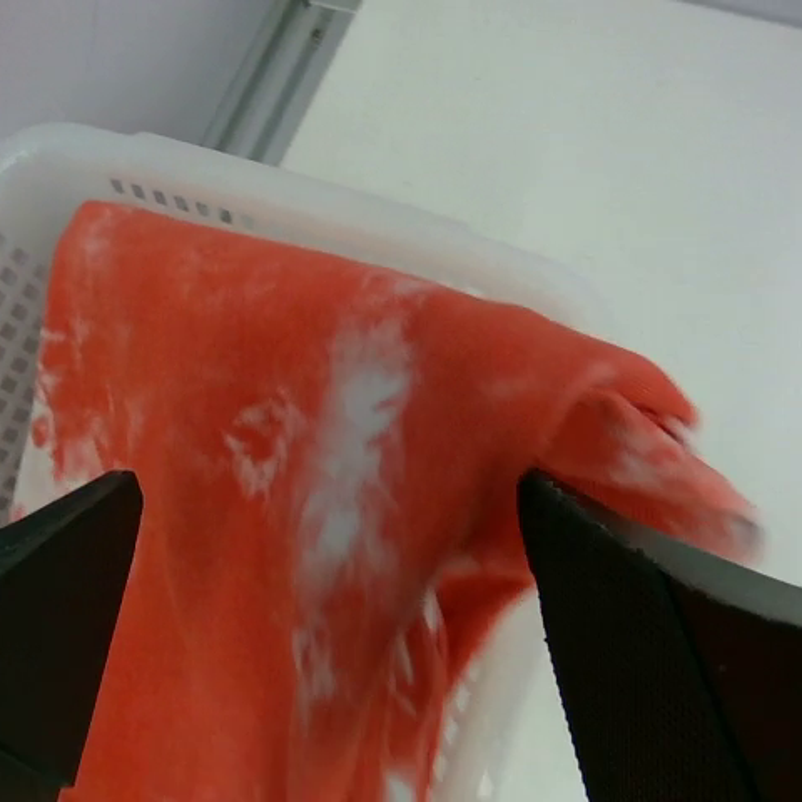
Relative to the gripper, how far over to the left or right is the white basket seen at (159,159)? Tell me briefly.
Answer: I'd say 2.6 in left.
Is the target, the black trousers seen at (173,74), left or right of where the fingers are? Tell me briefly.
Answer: I can't find the black trousers in this picture.
